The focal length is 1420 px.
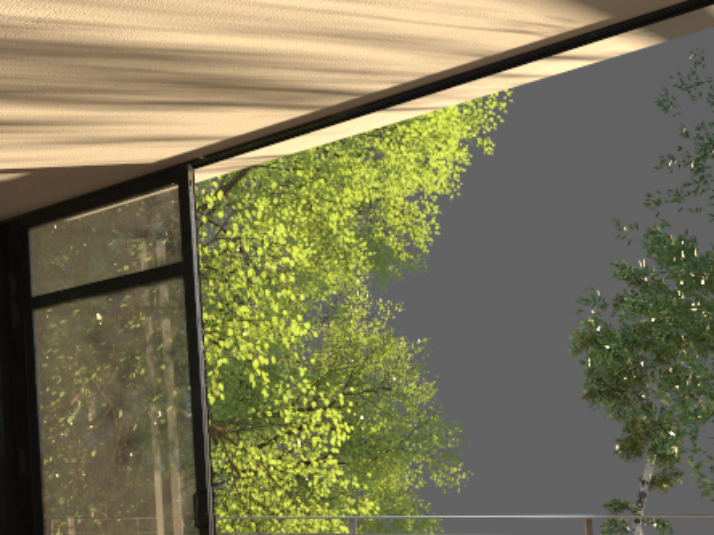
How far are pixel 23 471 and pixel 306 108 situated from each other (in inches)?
134

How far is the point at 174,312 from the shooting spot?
6707 millimetres

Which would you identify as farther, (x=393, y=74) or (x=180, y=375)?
(x=180, y=375)

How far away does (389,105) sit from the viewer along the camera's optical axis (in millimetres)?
5634

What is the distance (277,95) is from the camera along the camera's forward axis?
497 cm

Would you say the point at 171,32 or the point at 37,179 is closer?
the point at 171,32

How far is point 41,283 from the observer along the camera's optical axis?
25.4 ft

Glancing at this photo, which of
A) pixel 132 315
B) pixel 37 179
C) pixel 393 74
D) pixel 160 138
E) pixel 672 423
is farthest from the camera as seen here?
pixel 672 423

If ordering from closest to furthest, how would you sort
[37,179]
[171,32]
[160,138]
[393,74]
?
[171,32] → [393,74] → [160,138] → [37,179]

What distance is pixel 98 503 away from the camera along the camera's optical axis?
7228 millimetres

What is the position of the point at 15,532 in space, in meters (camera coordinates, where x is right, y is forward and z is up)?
(-1.83, 7.90, -1.44)

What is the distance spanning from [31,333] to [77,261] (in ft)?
2.04

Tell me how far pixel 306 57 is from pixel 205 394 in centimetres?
262

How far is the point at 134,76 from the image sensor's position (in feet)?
13.5

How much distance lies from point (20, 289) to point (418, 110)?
2798mm

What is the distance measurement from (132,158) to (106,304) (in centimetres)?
127

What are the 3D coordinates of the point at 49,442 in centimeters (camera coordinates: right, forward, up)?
(-160, 764, -92)

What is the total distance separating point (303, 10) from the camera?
3553mm

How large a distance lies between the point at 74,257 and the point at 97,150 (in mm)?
1896

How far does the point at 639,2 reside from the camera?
4.27 meters

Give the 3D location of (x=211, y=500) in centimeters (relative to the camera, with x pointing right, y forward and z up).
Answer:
(-65, 647, -105)

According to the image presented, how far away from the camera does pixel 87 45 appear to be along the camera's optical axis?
3.56 meters

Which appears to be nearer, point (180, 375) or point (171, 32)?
point (171, 32)
